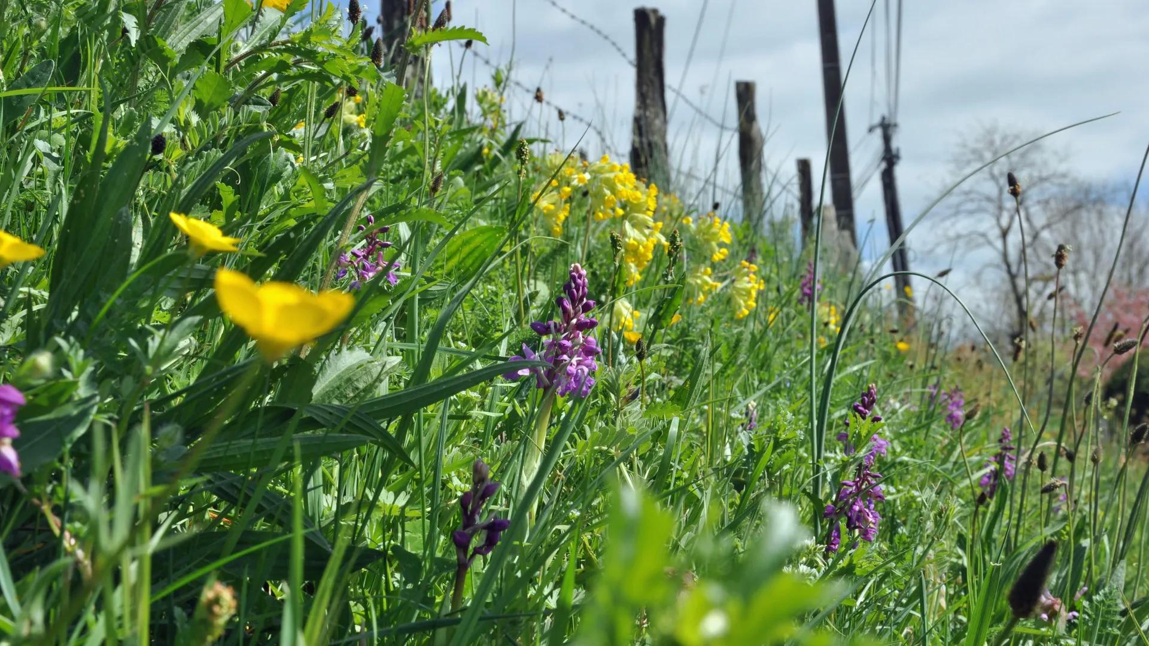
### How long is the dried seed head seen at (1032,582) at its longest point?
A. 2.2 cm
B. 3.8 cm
A

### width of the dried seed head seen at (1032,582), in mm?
8 mm

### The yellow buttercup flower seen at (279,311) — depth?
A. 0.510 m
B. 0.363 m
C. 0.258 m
C

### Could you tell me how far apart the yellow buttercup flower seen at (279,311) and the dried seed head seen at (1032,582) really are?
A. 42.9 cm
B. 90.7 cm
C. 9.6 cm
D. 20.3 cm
D

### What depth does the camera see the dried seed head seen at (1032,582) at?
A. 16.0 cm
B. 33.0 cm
B

